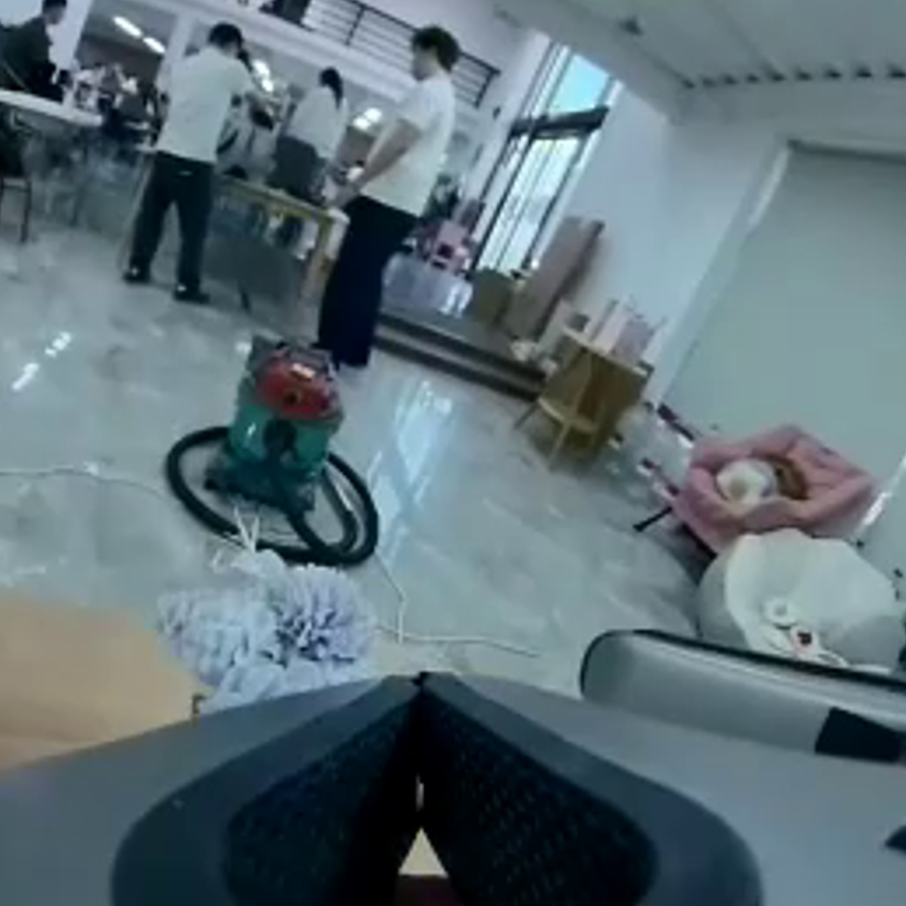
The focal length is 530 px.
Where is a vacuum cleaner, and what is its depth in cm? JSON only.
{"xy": [271, 459], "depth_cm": 133.6}
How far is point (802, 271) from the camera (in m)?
2.714
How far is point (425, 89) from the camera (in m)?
2.177
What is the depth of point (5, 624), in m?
0.446
